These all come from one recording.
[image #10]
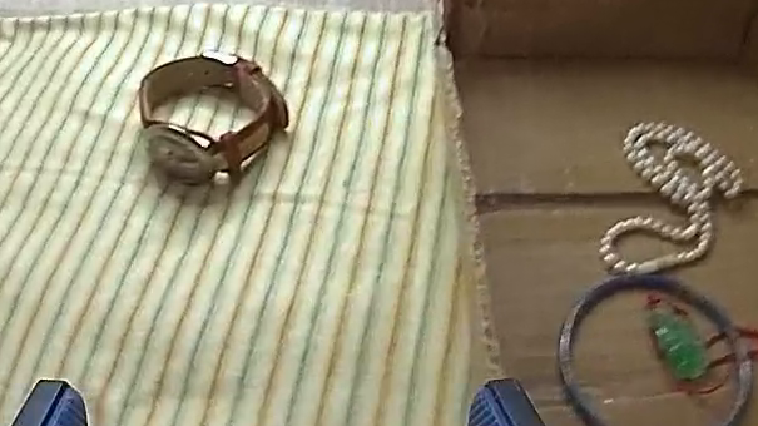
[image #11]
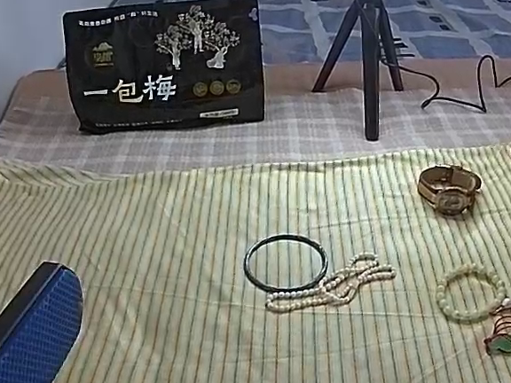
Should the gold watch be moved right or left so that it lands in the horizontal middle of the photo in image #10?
right
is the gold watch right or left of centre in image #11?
right
